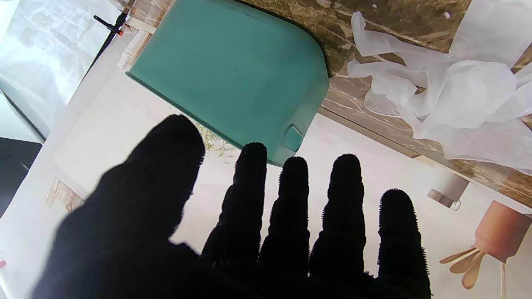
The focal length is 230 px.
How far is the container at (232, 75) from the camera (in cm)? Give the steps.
Actual size ≈ 14.4 cm
Opposite edges: (202, 125), (275, 15)
Apparent size = √((275 − 202)² + (125 − 15)²) = 132 px
Depth = focal length × actual size / apparent size = 230 × 14.4 / 132 = 25.1 cm
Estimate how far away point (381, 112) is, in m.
0.308
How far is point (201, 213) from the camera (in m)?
0.664
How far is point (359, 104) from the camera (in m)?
0.370
